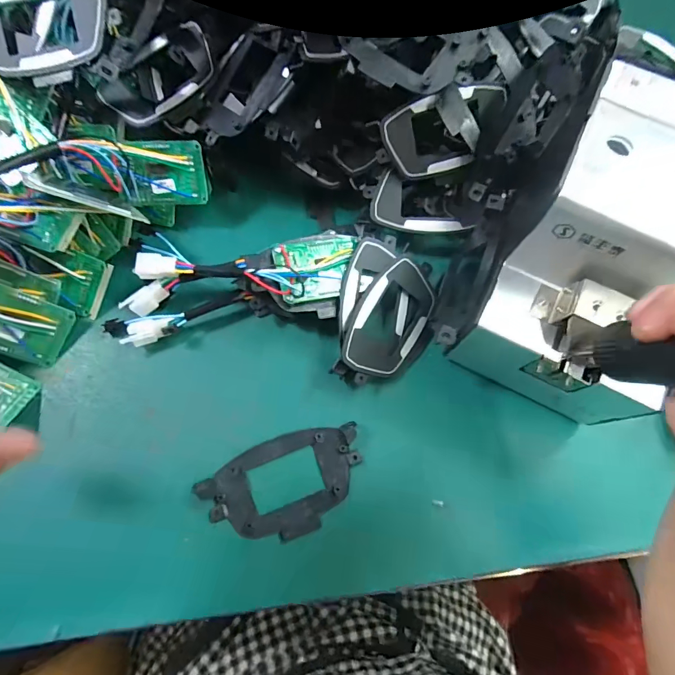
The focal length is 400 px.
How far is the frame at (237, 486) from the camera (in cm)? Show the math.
Edge pixels: (192, 493), (356, 428)
Actual span: about 13.1 cm
Span in the image = sqrt((356 - 192)^2 + (493 - 428)^2) = 176 px
Depth = focal length * actual span / span in the image = 400 * 13.1 / 176 = 29.8 cm
